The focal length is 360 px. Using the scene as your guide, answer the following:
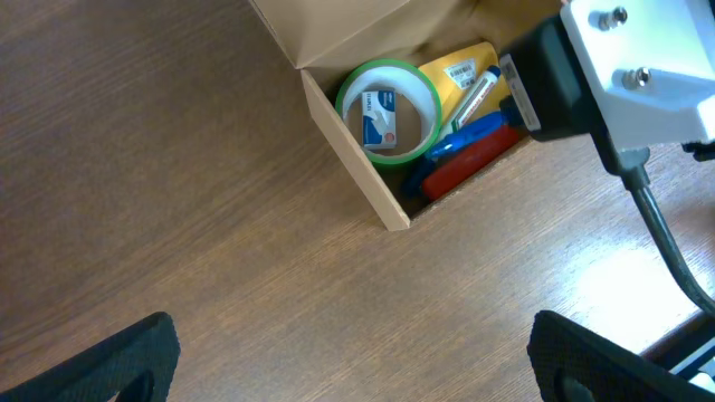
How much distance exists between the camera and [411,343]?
0.33 metres

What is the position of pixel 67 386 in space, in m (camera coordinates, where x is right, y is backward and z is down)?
(-0.049, -0.060, 0.031)

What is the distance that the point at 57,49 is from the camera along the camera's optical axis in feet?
1.15

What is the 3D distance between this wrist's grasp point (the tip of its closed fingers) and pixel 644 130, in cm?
12.9

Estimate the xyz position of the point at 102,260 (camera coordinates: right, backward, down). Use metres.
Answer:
(-0.236, -0.331, 0.055)

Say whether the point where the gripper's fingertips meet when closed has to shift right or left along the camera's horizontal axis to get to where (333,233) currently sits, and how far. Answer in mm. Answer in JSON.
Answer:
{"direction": "left", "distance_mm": 22}

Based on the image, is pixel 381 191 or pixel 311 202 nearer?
pixel 381 191

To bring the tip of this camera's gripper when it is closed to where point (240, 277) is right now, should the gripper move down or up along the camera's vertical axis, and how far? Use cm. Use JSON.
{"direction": "down", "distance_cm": 3.6}

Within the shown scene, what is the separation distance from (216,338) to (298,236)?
119 millimetres

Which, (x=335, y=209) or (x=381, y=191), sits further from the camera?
(x=335, y=209)

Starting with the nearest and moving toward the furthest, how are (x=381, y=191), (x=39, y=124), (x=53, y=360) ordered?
(x=381, y=191)
(x=53, y=360)
(x=39, y=124)

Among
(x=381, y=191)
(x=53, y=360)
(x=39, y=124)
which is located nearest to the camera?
(x=381, y=191)

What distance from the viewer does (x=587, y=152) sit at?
355 mm

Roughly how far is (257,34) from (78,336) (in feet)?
1.07

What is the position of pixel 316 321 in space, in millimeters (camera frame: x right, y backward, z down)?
(-38, -331, 109)

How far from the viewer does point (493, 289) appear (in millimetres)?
339

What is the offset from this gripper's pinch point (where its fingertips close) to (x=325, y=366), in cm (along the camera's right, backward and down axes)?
(-2.8, -23.2, 11.6)

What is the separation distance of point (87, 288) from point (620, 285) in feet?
1.63

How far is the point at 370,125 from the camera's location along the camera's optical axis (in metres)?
0.33

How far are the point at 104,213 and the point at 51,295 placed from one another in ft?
0.28

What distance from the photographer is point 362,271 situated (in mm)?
337

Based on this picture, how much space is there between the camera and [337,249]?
0.34 metres

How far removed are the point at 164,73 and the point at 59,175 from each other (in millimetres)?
138

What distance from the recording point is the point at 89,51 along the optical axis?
0.35 m

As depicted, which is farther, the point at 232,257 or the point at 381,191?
the point at 232,257

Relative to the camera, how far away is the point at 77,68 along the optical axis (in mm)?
349

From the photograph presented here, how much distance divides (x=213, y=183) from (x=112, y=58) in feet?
0.53
